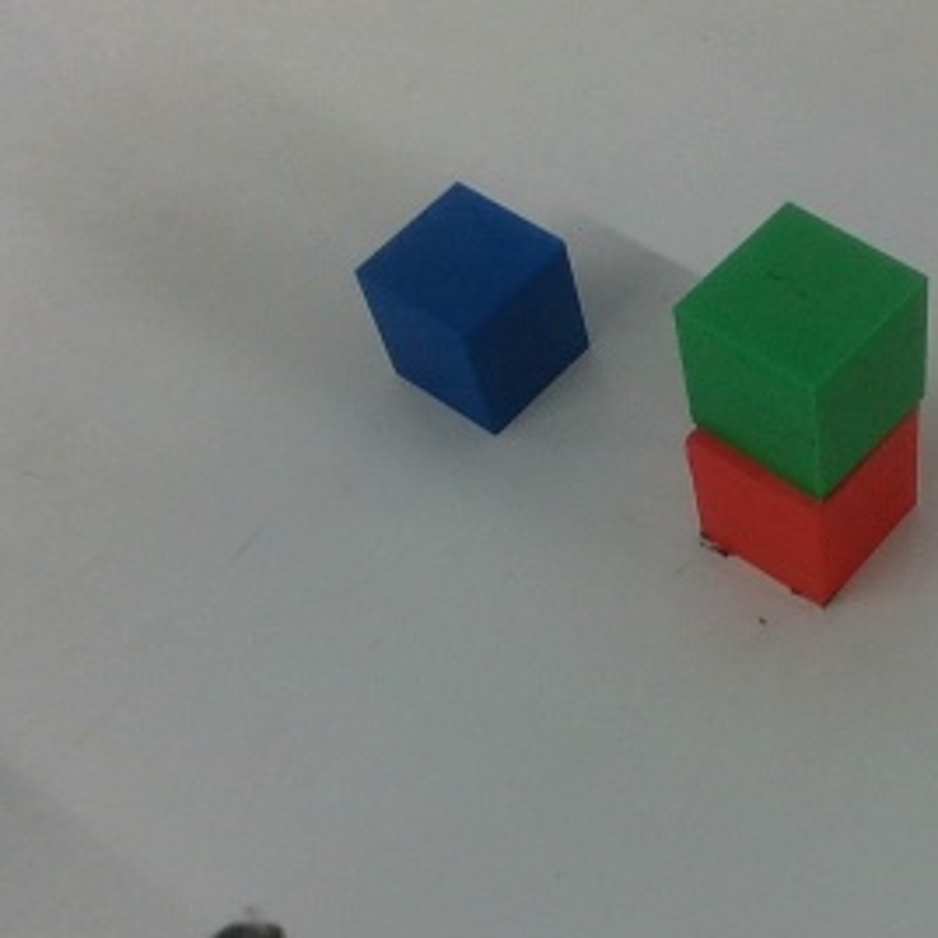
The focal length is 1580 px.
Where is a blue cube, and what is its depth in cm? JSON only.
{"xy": [470, 278], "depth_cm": 50.7}
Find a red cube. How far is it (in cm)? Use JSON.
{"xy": [796, 537], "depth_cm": 46.4}
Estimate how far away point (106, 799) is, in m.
0.467
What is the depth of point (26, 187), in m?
0.616
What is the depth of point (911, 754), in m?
0.455
